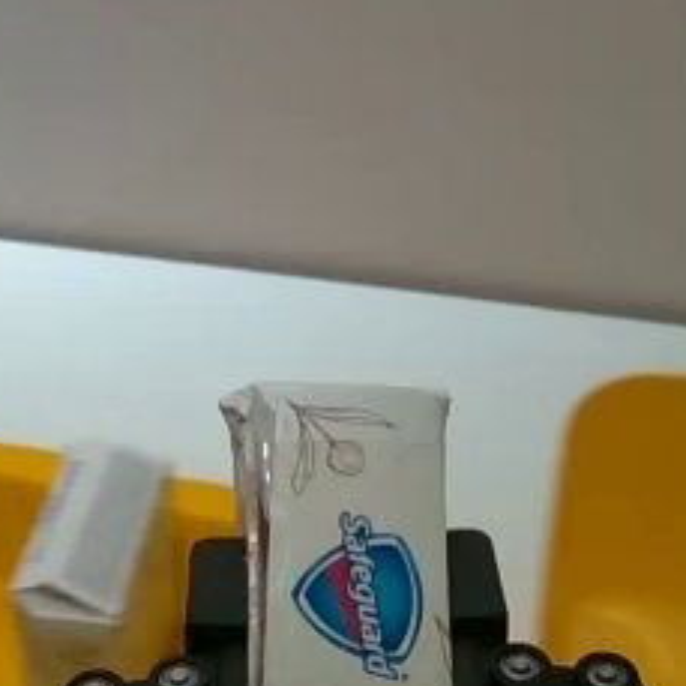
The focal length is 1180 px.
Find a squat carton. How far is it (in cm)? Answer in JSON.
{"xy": [343, 462], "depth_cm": 16.3}
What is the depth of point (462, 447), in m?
0.52
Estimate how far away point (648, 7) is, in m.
0.46
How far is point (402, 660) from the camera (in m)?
0.15
